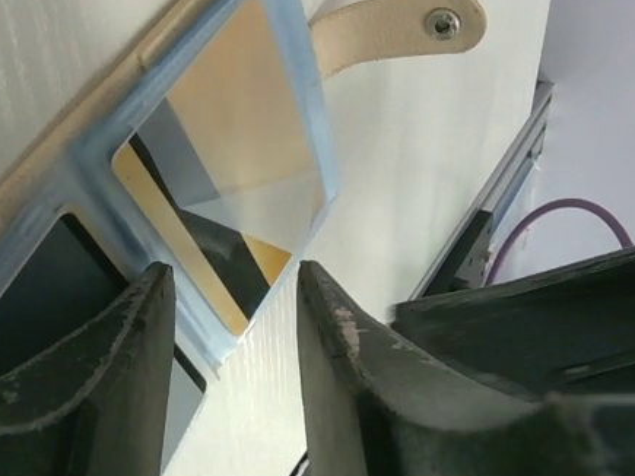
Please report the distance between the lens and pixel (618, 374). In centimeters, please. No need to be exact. 15
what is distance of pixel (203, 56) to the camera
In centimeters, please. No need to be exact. 14
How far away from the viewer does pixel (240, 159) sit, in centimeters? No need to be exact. 16
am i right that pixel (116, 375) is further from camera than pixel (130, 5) No.
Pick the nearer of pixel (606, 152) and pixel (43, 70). pixel (43, 70)
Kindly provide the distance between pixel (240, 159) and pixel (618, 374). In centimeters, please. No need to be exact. 10
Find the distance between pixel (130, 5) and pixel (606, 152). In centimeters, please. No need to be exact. 60
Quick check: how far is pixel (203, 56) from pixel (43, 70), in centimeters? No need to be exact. 4
